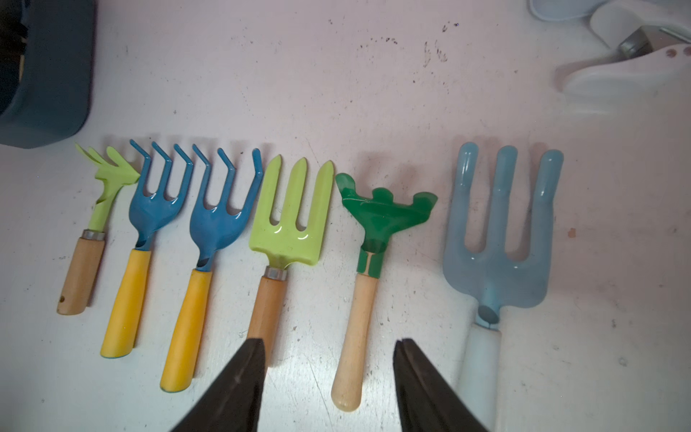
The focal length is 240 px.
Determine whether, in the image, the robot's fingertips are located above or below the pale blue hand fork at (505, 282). The robot's fingertips appear below the pale blue hand fork at (505, 282) in the image.
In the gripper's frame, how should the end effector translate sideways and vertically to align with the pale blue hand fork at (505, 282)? To center the pale blue hand fork at (505, 282) on the tool axis, the gripper moves 115 mm to the right and 25 mm down.
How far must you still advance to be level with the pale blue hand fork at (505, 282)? Depth-wise, along the approach, the pale blue hand fork at (505, 282) lies in front of the fingers by 68 mm.
